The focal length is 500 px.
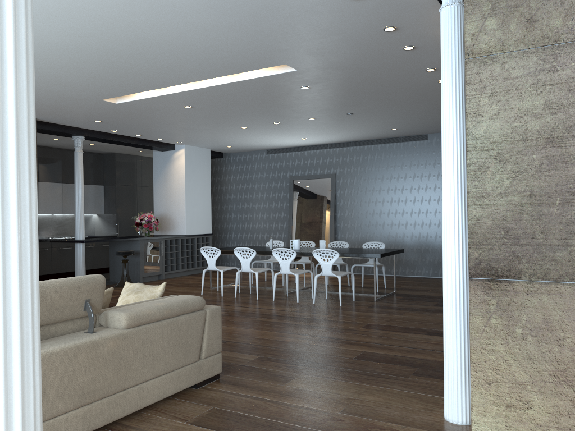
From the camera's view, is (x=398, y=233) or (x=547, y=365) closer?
(x=547, y=365)

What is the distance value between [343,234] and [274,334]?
6053mm

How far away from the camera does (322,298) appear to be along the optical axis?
7.88 meters

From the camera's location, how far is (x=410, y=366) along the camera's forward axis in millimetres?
4280

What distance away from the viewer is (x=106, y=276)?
37.5ft

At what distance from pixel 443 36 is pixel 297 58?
2.41 meters

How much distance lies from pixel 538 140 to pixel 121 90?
5626mm

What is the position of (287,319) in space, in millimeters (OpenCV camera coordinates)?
(-4, 1321, 6316)

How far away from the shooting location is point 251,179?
1261 cm

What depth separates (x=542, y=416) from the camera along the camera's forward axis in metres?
2.13

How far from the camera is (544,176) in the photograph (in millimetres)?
2123

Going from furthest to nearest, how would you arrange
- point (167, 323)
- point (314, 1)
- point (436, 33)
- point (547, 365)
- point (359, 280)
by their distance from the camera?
point (359, 280) > point (436, 33) > point (314, 1) > point (167, 323) > point (547, 365)

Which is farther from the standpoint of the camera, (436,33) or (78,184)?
(78,184)

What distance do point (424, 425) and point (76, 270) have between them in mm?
7940

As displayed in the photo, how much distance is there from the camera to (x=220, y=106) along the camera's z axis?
7.58m

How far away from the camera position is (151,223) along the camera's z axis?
1066 cm

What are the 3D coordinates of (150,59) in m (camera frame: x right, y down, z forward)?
(-1.46, -1.66, 5.29)

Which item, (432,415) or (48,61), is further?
(48,61)

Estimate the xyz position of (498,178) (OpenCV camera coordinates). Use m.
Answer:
(0.94, -0.17, 2.21)

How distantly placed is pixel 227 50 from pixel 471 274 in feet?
12.1

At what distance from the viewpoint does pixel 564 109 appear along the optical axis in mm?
2086

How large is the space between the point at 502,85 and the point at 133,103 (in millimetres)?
6075

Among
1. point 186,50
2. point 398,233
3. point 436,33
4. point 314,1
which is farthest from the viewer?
point 398,233
